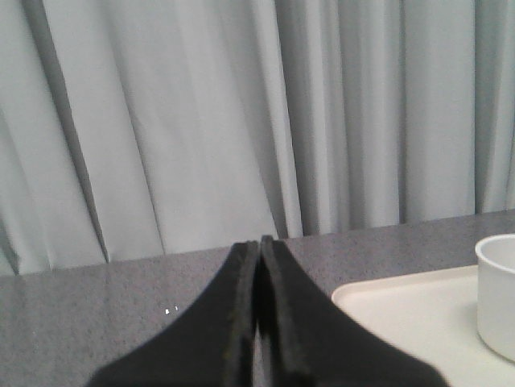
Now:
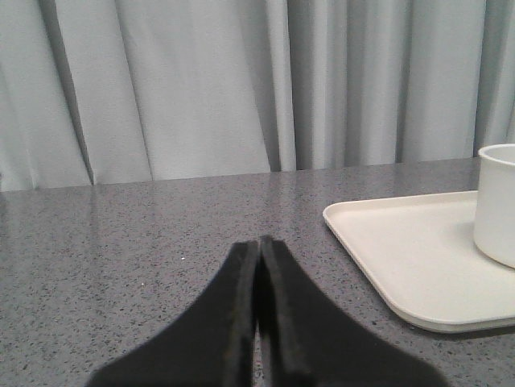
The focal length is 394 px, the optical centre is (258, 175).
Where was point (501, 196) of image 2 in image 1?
[499, 296]
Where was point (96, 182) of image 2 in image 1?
[111, 260]
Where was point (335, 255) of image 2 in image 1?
hidden
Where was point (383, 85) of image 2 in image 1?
[381, 150]
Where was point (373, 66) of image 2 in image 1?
[371, 133]
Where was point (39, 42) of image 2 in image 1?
[54, 134]
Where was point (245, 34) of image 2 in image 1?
[248, 112]
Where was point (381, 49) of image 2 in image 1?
[377, 118]
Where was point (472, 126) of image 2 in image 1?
[472, 183]
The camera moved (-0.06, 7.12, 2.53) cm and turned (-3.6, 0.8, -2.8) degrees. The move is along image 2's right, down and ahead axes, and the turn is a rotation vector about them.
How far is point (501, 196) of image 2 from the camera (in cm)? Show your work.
Match in image 1: (499, 296)
Lens distortion: small
Without the rotation = (499, 296) rotated by (3.6, -0.8, 2.8) degrees = (482, 280)
Shift in y = 280 - 196 = 84 px
Pixels from centre = 280 - 175 = 105 px
Depth = (focal length × move down - pixels from centre × move ahead) / shift = (394 × 7.12 - 105 × 2.53) / 84 = (2805.28 - 265.65) / 84 = 2539.63 / 84 = 30.2 cm
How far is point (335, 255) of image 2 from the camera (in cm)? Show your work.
Match in image 1: hidden, so can't triangulate
Estimated depth ≈ 35.9 cm
